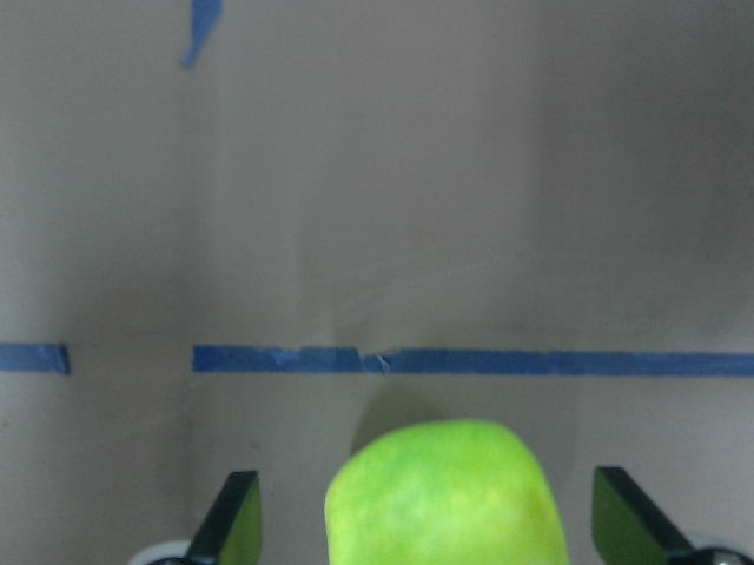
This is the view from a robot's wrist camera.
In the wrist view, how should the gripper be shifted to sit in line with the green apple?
0.4 in right, 0.4 in down

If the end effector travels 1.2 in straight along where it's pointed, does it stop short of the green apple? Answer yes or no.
no

